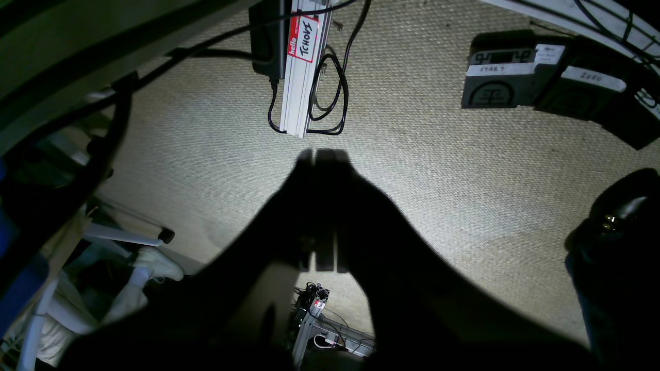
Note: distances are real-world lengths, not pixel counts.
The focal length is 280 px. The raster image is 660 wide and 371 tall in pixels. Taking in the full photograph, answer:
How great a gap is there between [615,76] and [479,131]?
217mm

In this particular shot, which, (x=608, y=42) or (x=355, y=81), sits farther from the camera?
(x=355, y=81)

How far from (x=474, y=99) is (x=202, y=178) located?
0.874 m

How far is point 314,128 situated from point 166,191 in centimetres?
76.6

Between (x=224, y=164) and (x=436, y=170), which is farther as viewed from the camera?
(x=224, y=164)

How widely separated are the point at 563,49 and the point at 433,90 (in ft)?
0.672

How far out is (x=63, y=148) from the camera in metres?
1.047

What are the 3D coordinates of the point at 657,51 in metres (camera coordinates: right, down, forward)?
(0.453, -0.187, 0.380)

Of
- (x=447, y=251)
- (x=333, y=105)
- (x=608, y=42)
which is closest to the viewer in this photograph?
(x=608, y=42)

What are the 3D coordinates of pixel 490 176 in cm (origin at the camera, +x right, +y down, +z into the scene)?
(37.5, -2.2, 66.5)

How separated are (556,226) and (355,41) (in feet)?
2.188

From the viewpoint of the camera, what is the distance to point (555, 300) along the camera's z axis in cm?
91.1

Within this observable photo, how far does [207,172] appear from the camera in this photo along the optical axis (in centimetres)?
97.1

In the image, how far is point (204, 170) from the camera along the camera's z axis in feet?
3.177

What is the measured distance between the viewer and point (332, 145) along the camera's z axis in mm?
728

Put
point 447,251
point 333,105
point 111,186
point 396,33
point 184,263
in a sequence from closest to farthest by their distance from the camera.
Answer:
point 396,33, point 333,105, point 447,251, point 111,186, point 184,263

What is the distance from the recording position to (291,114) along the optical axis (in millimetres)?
630

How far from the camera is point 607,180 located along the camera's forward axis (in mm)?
589

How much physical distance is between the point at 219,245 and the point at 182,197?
12.24 inches

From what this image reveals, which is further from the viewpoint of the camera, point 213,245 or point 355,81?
point 213,245

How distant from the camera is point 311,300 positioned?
4.511 feet

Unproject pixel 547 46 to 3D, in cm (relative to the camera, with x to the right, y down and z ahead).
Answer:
(32.8, -21.2, 42.4)

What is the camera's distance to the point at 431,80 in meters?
0.551
